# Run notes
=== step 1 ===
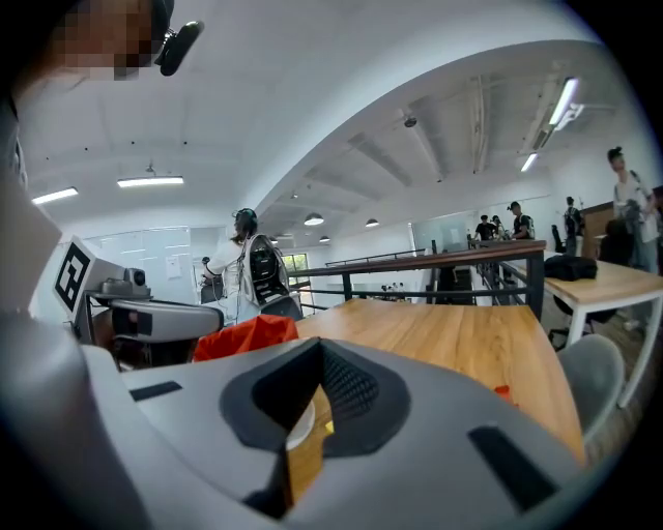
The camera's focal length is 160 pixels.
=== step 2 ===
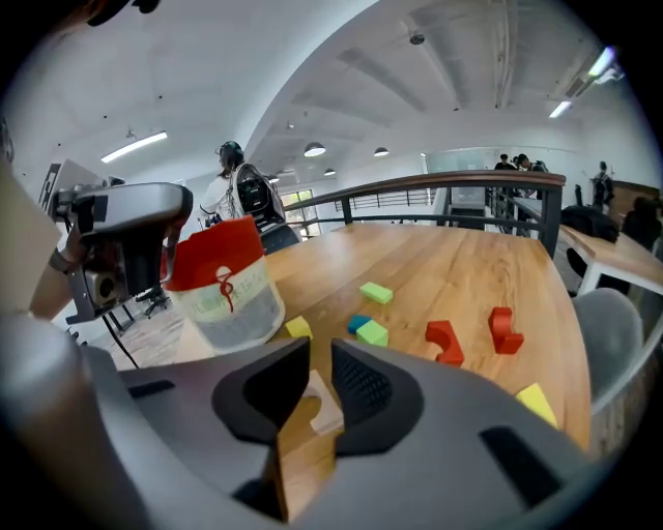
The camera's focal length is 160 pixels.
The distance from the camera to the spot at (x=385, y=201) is 5.45 metres.
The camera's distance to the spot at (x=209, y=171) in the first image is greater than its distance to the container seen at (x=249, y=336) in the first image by 2.32 metres.
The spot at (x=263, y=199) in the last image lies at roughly 0.91 metres from the camera.
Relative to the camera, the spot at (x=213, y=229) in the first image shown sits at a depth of 3.27 metres.
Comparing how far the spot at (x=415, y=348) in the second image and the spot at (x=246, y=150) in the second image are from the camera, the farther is the spot at (x=246, y=150) in the second image.
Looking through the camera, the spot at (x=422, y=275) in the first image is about 3.84 metres away.
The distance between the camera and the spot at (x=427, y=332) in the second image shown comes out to 0.17 metres.
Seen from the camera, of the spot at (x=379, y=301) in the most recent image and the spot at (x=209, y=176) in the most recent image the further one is the spot at (x=209, y=176) in the most recent image.
